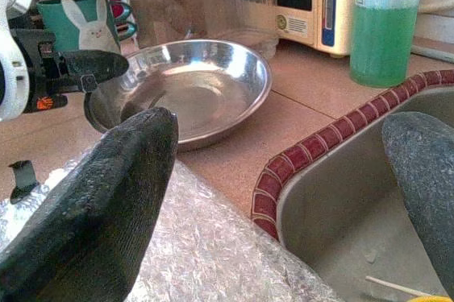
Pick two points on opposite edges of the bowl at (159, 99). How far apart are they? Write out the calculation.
Actual size ≈ 15.6 cm
Endpoints: (91, 113), (269, 78)
Size in the image = √((269 − 91)² + (113 − 78)²) = 181 px
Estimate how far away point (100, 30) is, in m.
0.40
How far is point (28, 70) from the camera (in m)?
0.23
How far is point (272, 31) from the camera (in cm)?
42.2
